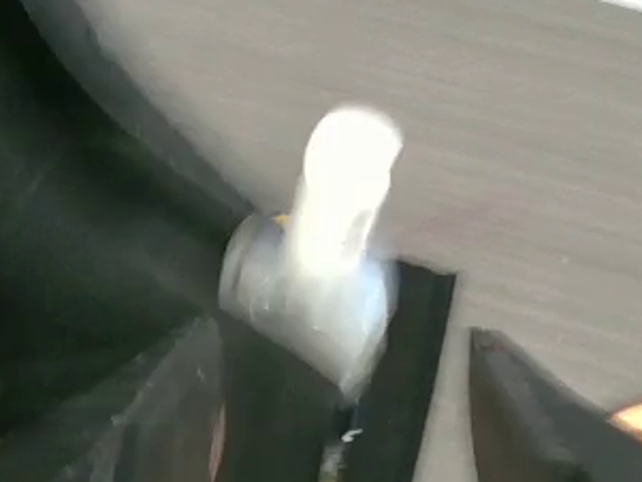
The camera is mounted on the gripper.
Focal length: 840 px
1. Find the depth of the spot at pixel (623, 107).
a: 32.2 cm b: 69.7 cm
b: 69.7 cm
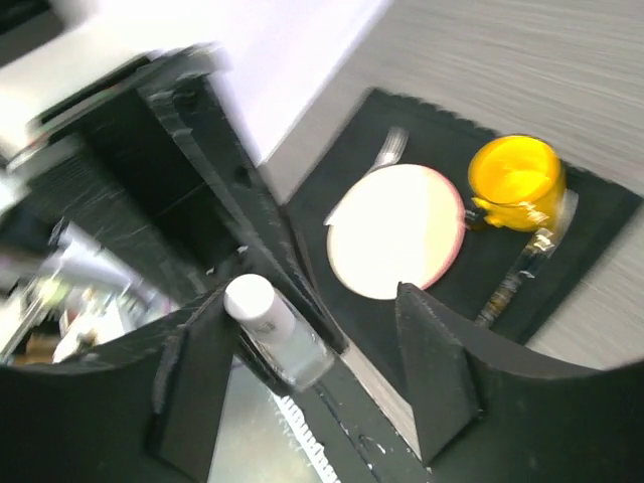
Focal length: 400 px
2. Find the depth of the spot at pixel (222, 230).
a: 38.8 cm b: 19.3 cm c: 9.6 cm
b: 19.3 cm
